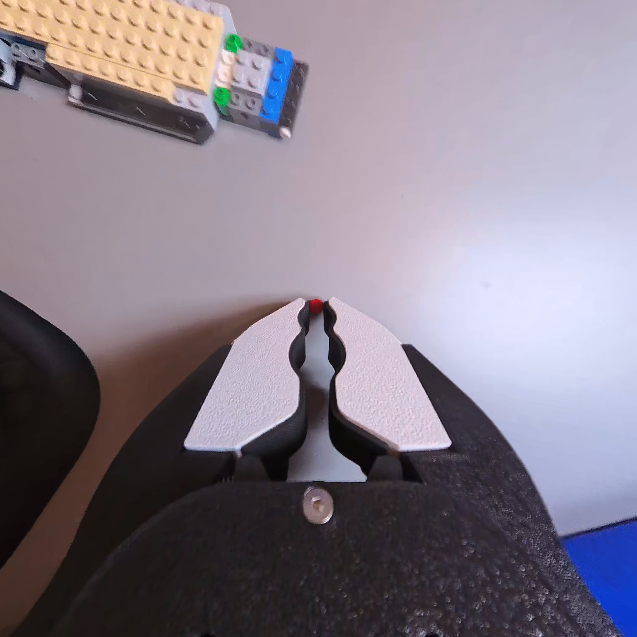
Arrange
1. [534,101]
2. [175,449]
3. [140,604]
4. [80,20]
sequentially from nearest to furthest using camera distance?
[140,604] → [175,449] → [80,20] → [534,101]

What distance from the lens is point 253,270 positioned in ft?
0.488

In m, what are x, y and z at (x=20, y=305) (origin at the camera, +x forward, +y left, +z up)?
(0.146, 0.163, 0.007)

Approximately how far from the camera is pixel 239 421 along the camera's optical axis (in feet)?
0.227

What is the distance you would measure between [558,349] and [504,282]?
5.0 cm

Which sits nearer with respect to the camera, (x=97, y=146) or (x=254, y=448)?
(x=254, y=448)

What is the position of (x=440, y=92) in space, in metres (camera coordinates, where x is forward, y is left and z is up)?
(0.142, -0.065, 0.120)

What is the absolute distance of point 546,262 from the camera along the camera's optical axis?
149 millimetres

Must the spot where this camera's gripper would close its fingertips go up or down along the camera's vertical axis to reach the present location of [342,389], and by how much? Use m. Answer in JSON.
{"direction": "down", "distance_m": 0.029}

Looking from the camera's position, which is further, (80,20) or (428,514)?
(80,20)

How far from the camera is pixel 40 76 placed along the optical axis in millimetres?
135

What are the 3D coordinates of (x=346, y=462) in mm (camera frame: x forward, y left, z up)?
(156, -17, -84)

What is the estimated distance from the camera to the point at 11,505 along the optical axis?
137mm

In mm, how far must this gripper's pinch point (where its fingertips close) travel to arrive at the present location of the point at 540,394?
138

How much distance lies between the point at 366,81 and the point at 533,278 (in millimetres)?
140

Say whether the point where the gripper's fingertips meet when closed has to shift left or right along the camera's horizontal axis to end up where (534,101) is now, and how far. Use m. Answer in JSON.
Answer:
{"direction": "right", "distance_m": 0.115}

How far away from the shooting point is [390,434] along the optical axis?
6.6 centimetres

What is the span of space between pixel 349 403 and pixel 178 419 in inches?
1.79

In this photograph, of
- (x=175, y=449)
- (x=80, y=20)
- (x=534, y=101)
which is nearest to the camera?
(x=175, y=449)

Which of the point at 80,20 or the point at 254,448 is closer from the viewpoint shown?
the point at 254,448

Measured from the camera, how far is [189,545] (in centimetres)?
4.5

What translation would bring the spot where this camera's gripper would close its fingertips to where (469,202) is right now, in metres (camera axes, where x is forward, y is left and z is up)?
(0.002, -0.083, 0.055)

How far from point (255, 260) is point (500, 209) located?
0.451 ft

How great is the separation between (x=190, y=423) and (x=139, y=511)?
2.0 centimetres

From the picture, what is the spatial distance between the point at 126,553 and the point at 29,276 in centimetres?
17.6

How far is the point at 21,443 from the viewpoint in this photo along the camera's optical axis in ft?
0.442

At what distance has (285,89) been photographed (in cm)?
13.2
